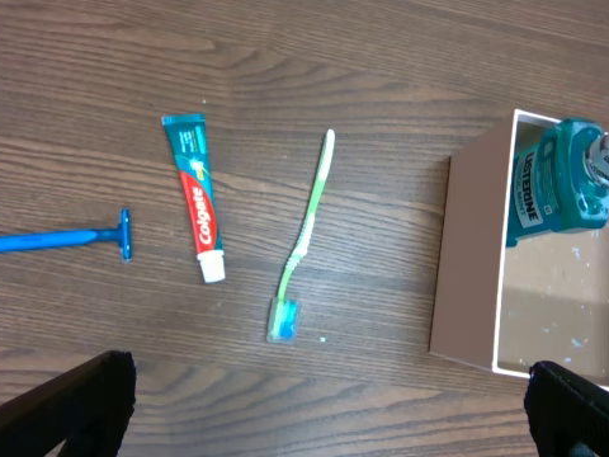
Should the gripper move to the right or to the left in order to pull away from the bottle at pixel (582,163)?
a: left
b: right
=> a
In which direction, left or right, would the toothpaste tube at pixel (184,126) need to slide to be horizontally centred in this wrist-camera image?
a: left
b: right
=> b
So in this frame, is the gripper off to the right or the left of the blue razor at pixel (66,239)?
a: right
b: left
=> a
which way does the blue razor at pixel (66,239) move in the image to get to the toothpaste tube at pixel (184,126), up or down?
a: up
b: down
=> a
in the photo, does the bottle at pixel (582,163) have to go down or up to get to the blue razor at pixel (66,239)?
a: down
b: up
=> a
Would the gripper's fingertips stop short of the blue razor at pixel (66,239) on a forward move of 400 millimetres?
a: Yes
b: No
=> b
